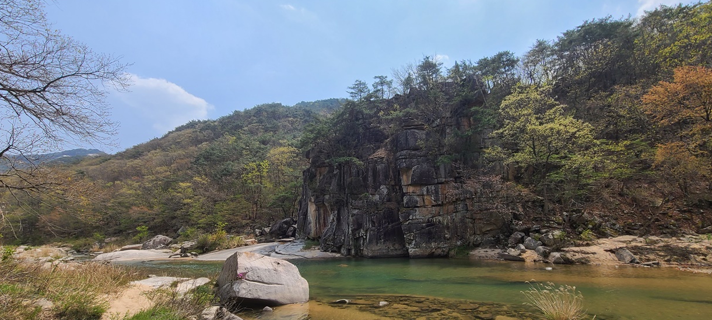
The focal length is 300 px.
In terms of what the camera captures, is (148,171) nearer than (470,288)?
No

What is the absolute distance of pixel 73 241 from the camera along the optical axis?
120 ft

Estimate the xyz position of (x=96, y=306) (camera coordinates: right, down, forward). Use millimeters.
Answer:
(-4707, 2664, 5393)

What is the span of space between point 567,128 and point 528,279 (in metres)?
11.4

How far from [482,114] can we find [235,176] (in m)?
33.0

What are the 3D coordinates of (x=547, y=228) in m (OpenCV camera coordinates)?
(11.75, 4.22, 18.25)

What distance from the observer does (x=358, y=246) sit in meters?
23.7

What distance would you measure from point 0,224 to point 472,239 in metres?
21.8

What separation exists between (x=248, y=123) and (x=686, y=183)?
3105 inches

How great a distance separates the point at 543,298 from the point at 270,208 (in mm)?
35101

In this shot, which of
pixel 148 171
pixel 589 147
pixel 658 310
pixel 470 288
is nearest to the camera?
pixel 658 310

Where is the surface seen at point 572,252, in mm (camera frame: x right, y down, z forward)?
(10982, 4660, 15033)

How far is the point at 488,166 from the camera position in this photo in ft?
71.5

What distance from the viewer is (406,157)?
2378 centimetres

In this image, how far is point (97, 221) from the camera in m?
7.93

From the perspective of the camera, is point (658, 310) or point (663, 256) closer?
point (658, 310)

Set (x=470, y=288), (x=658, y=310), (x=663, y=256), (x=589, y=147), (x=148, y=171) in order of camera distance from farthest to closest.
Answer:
1. (x=148, y=171)
2. (x=589, y=147)
3. (x=663, y=256)
4. (x=470, y=288)
5. (x=658, y=310)

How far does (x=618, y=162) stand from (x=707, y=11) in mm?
14211

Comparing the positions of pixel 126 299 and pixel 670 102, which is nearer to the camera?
pixel 126 299

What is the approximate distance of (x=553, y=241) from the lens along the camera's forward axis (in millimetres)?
16689

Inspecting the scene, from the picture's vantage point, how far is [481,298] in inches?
354

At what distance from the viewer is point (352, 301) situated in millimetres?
9286

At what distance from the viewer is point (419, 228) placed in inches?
847
